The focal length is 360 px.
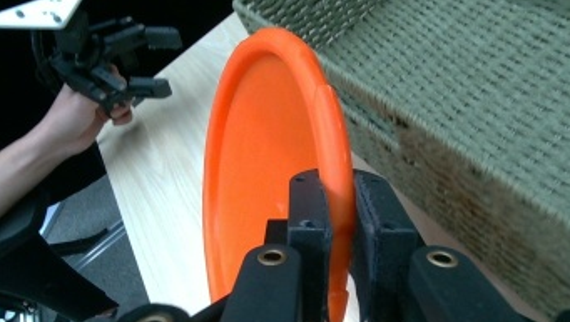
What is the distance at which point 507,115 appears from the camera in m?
0.299

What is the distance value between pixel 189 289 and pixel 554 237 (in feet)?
0.978

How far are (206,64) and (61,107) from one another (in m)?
0.206

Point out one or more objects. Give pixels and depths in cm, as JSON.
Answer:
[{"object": "plate", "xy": [268, 164], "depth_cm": 19.9}, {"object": "basket", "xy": [522, 97], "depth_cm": 30.2}]

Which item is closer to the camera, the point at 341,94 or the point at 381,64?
the point at 341,94

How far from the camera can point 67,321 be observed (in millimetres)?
511

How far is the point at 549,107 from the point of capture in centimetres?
28.7

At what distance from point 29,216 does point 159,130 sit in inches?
7.48

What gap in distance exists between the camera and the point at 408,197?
0.974 feet

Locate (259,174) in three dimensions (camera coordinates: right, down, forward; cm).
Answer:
(-1.4, 0.8, 20.7)

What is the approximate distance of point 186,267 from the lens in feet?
1.191

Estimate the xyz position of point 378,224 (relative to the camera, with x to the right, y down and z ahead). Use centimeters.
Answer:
(1.9, 1.3, 7.4)

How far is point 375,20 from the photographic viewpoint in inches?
17.12

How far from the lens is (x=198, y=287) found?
34.4cm

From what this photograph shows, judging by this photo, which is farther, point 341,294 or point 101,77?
point 101,77

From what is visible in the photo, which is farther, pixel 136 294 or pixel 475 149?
pixel 136 294

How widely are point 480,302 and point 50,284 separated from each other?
643mm

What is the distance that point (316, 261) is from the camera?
0.074m
